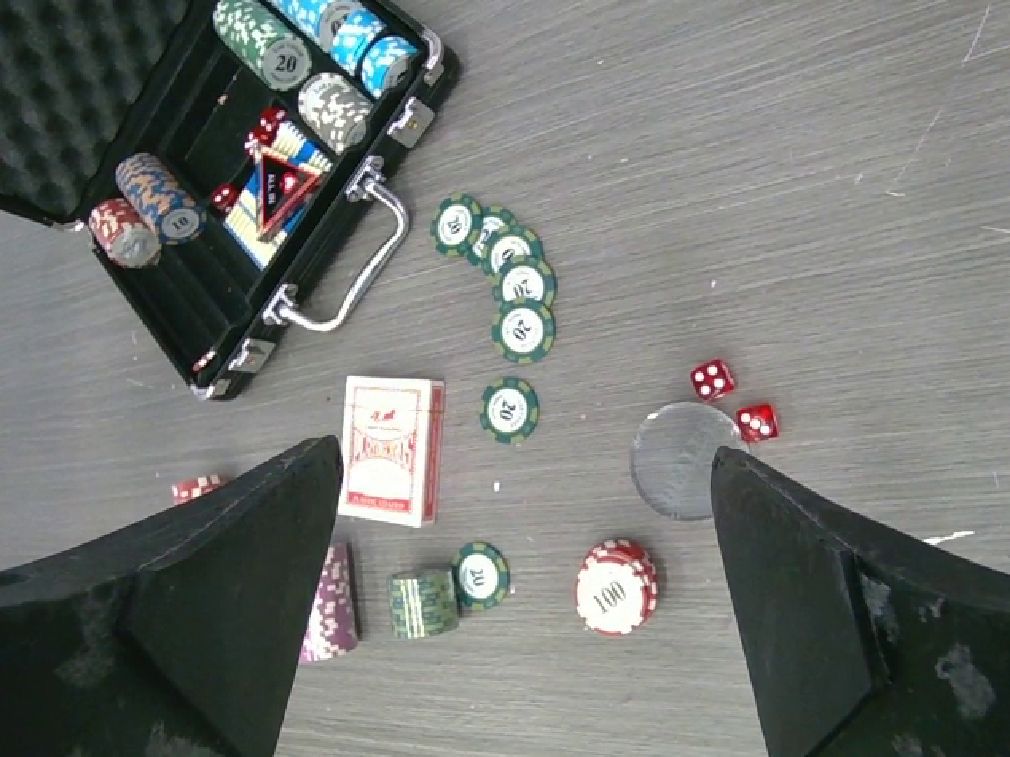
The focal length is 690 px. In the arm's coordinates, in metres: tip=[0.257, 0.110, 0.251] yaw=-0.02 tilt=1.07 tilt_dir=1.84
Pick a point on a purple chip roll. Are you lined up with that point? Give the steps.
Purple chip roll: pixel (330, 633)
Going straight down, the gripper lands at: (738, 463)
Offset right in the image ≈ -0.247 m
Offset up in the image ≈ -0.108 m
Image right, in the arm's axes = (cos(yaw), sin(yaw)) = (cos(-0.02), sin(-0.02)) = (1.000, -0.020)
Image up, in the arm's axes = (-sin(yaw), cos(yaw)) = (0.020, 1.000)
Move = offset right × image right + offset up × image up = -0.247 × (1.000, -0.020) + (-0.108) × (0.020, 1.000) = (-0.249, -0.103) m
New position = tip + move = (0.257, 0.110) + (-0.249, -0.103) = (0.008, 0.007) m
Distance to move = √((-0.249)² + (-0.103)²) = 0.269 m
Lined up (within 0.02 m)? 0.269 ≥ 0.02, so no
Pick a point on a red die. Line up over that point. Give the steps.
Red die: pixel (711, 378)
Going straight down, the gripper lands at: (738, 463)
Offset right in the image ≈ -0.009 m
Offset up in the image ≈ 0.043 m
Image right, in the arm's axes = (cos(yaw), sin(yaw)) = (cos(-0.02), sin(-0.02)) = (1.000, -0.020)
Image up, in the arm's axes = (-sin(yaw), cos(yaw)) = (0.020, 1.000)
Move = offset right × image right + offset up × image up = -0.009 × (1.000, -0.020) + 0.043 × (0.020, 1.000) = (-0.008, 0.043) m
New position = tip + move = (0.257, 0.110) + (-0.008, 0.043) = (0.249, 0.153) m
Distance to move = √((-0.008)² + 0.043²) = 0.044 m
Lined up before moving (within 0.02 m)? 0.044 ≥ 0.02, so no
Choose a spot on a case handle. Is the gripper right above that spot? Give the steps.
Case handle: pixel (284, 314)
Going straight down, the gripper lands at: (738, 463)
Offset right in the image ≈ -0.288 m
Offset up in the image ≈ 0.098 m
Image right, in the arm's axes = (cos(yaw), sin(yaw)) = (cos(-0.02), sin(-0.02)) = (1.000, -0.020)
Image up, in the arm's axes = (-sin(yaw), cos(yaw)) = (0.020, 1.000)
Move = offset right × image right + offset up × image up = -0.288 × (1.000, -0.020) + 0.098 × (0.020, 1.000) = (-0.286, 0.104) m
New position = tip + move = (0.257, 0.110) + (-0.286, 0.104) = (-0.029, 0.214) m
Distance to move = √((-0.286)² + 0.104²) = 0.304 m
Lined up (within 0.02 m)? 0.304 ≥ 0.02, so no
